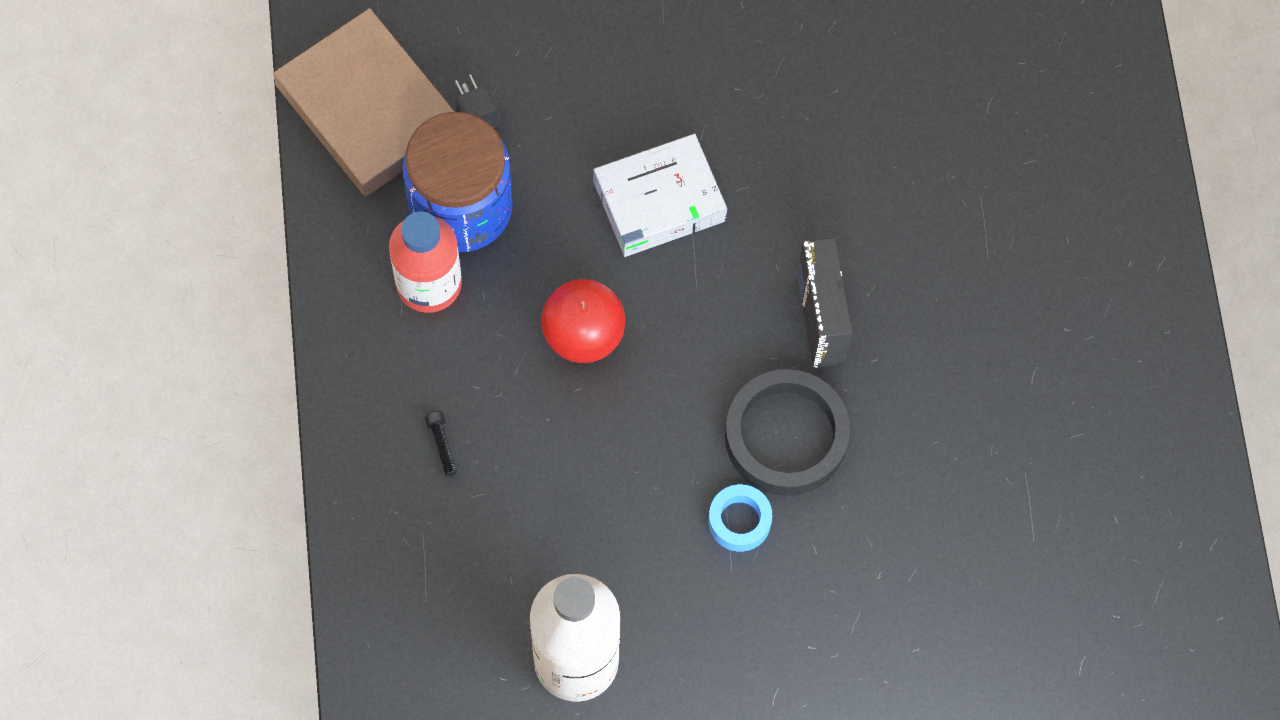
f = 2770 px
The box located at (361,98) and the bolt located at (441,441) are thirty centimetres apart.
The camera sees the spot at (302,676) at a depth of two hundred ninety-six centimetres.
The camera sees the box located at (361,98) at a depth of two hundred thirty centimetres.
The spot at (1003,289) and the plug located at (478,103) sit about forty-six centimetres from each other.
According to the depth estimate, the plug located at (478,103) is two hundred thirty centimetres from the camera.
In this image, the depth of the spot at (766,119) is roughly two hundred thirty-three centimetres.
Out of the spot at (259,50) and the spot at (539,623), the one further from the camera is the spot at (259,50).
